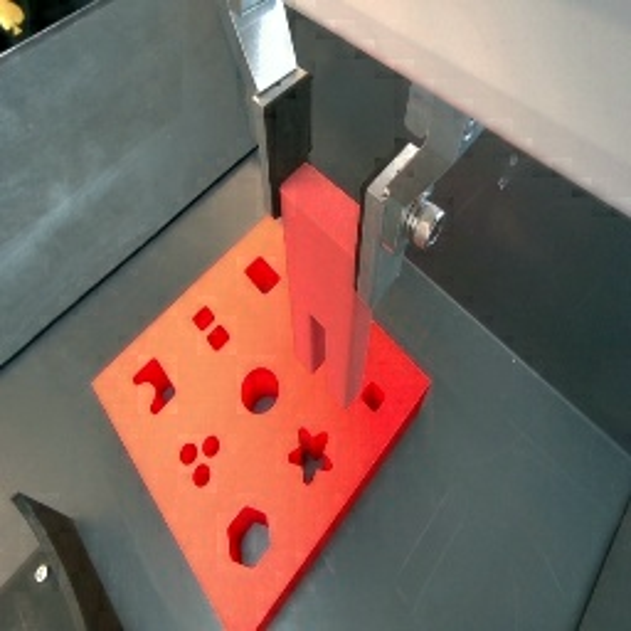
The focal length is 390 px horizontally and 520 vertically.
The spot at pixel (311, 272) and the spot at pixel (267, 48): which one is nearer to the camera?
Closer: the spot at pixel (267, 48)
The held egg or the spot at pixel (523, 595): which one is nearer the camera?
I don't see a held egg.
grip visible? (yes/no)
Yes.
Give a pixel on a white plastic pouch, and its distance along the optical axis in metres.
I can't answer that: there isn't a white plastic pouch in the photo.
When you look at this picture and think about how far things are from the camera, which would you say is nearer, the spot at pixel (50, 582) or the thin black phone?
This image doesn't seem to have a thin black phone in it.
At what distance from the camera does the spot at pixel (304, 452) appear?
Its depth is about 0.356 metres.
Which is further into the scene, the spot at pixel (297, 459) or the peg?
The spot at pixel (297, 459).
